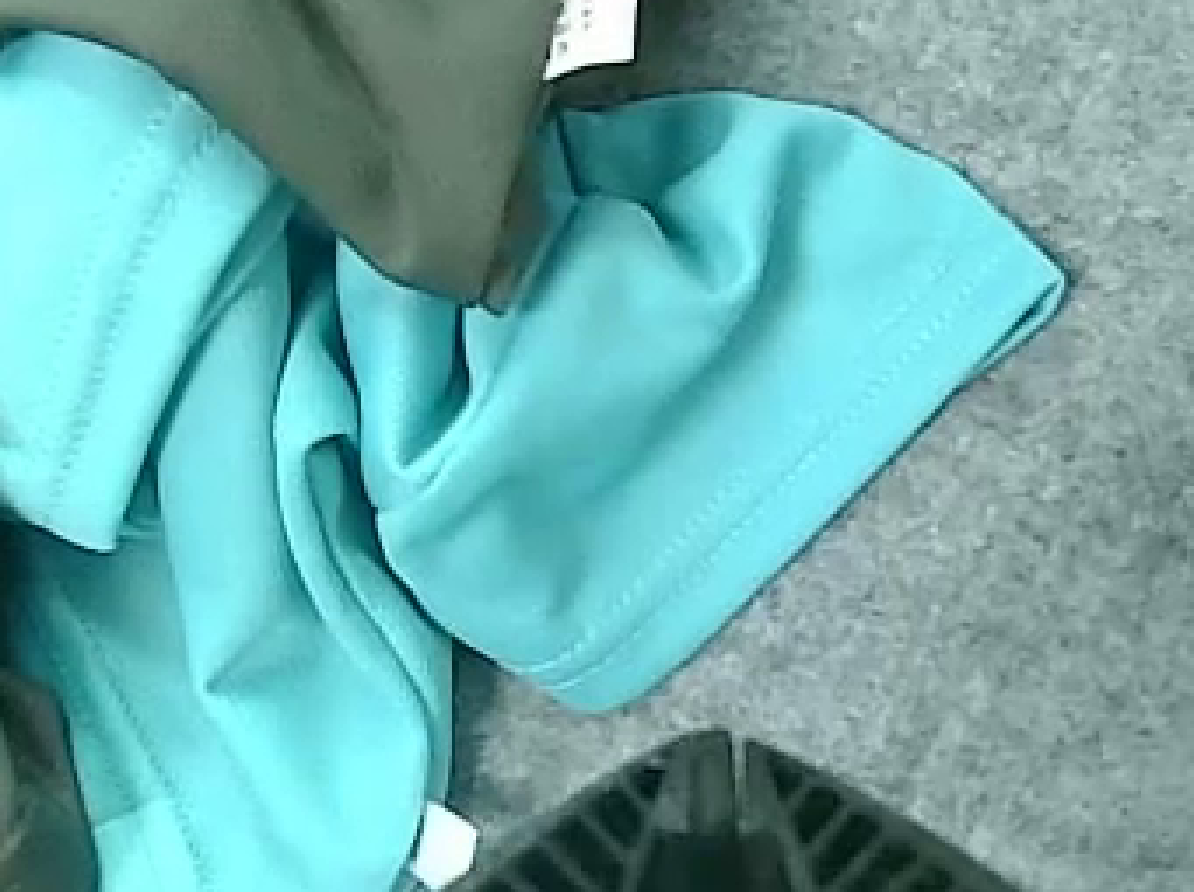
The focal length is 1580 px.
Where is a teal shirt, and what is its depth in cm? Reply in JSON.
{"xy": [267, 473], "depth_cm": 23.1}
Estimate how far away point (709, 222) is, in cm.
25.3
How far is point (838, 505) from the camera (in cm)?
26.3
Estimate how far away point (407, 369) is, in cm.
22.9
